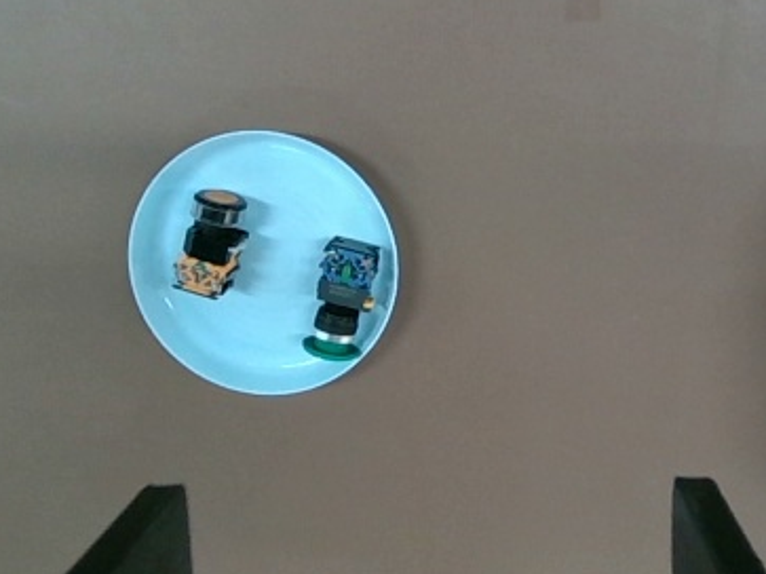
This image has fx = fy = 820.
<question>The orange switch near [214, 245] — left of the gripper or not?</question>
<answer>yes</answer>
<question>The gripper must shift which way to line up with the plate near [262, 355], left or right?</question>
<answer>left</answer>
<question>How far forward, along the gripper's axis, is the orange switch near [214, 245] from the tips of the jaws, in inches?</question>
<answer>about 15in</answer>
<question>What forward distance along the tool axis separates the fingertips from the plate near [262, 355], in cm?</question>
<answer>about 41cm</answer>
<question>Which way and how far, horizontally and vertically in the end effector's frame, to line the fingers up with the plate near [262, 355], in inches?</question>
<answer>left 6in; down 4in</answer>
